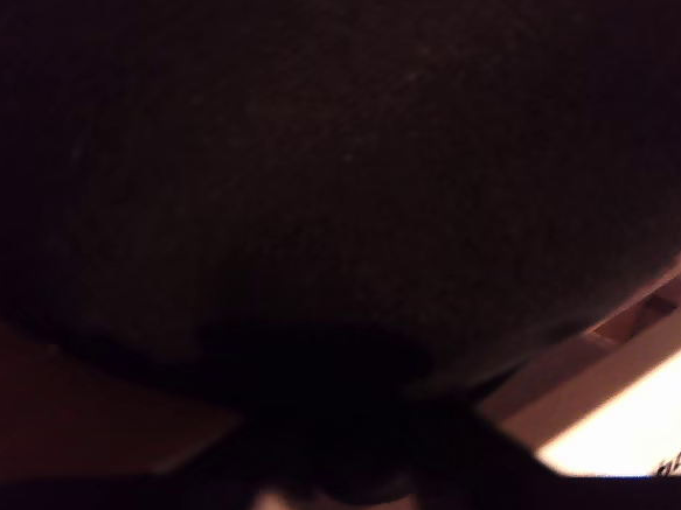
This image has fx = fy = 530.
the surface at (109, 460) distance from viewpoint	4.4 inches
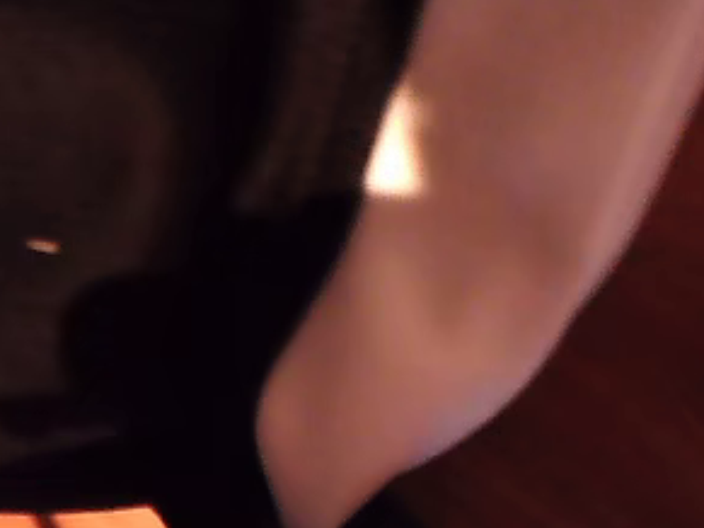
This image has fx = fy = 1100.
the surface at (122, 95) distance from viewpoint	4.5 inches
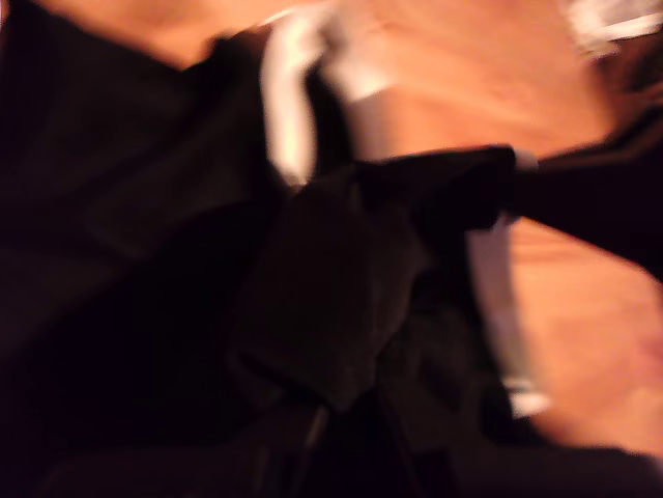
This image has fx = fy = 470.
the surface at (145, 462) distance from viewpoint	2.2 inches
